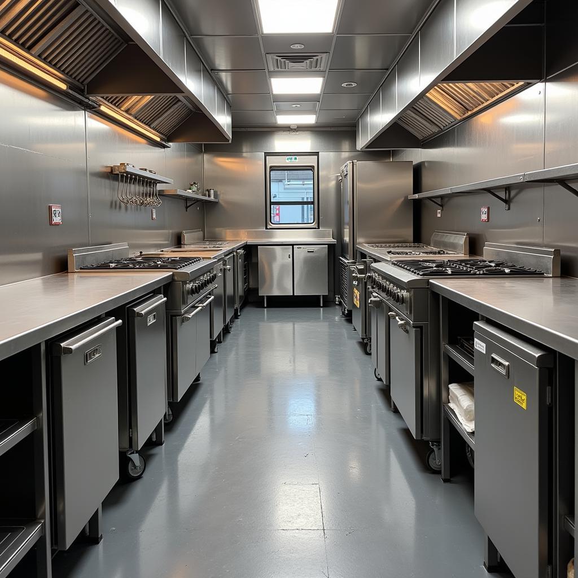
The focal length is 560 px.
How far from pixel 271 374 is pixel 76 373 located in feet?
8.84

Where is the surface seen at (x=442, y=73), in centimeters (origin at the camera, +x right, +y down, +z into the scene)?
(83, -116, 304)

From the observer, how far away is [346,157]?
8.30 m

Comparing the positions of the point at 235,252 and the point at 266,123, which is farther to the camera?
the point at 266,123

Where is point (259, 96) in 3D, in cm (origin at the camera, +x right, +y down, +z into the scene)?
(-32, -209, 612)

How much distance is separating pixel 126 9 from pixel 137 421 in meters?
1.76

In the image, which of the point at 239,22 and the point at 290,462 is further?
the point at 239,22

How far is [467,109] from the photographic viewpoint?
4.22 meters

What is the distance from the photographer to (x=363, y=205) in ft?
20.5

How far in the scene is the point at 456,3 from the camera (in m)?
2.87

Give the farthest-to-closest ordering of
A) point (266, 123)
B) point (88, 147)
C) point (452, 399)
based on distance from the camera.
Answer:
point (266, 123)
point (88, 147)
point (452, 399)

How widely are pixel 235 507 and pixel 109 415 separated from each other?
64 centimetres

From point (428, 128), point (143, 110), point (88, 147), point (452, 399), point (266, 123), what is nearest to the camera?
point (452, 399)

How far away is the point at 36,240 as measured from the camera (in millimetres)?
2848

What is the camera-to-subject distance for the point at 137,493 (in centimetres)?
239

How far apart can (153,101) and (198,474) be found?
299 cm

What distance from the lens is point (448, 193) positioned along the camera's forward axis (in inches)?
167

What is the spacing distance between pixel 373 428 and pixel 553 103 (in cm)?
194

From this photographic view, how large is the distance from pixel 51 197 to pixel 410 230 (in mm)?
4248

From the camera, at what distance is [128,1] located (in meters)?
2.47

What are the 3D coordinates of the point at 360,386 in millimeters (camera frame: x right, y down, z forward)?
(512, 693, 4012)

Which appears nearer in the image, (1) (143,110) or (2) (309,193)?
(1) (143,110)

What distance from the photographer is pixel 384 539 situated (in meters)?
2.01
